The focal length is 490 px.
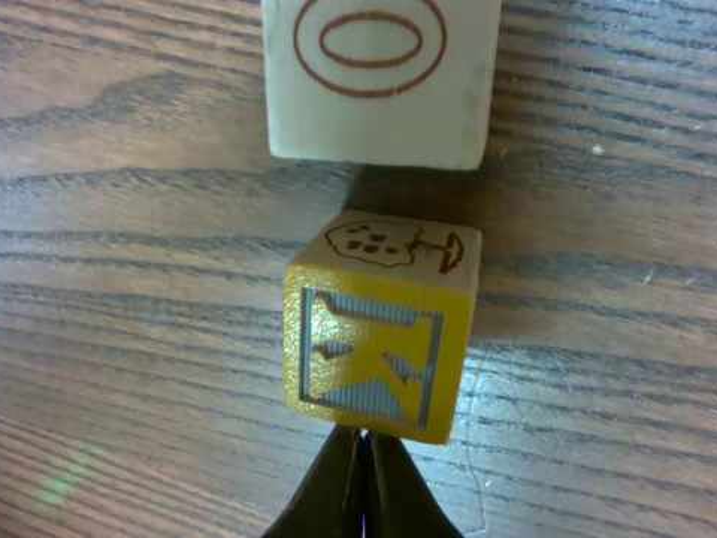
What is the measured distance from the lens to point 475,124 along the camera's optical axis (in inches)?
2.44

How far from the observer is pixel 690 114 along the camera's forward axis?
0.08 meters

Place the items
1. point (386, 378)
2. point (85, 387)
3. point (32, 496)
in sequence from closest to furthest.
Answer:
point (386, 378) → point (85, 387) → point (32, 496)

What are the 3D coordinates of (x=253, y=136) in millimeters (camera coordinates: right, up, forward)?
(-22, 28, 102)

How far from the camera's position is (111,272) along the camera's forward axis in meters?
0.13

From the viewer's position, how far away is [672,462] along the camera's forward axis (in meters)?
0.11

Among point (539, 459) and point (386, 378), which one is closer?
point (386, 378)

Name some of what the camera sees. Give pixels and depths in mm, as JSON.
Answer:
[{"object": "cream block", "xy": [378, 75], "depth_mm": 62}, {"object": "yellow block", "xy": [374, 332], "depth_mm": 78}]

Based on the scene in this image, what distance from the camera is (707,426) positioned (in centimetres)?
10.0

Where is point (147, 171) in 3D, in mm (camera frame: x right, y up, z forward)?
(-49, 23, 112)

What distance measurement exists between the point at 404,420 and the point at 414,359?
1.2 centimetres

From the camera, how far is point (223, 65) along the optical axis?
97mm

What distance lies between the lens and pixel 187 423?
141mm

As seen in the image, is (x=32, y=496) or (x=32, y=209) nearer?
(x=32, y=209)

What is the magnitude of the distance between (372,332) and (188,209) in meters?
0.06

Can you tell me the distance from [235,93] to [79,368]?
3.88 inches

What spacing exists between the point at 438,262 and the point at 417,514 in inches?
1.54

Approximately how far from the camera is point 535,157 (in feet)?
0.29
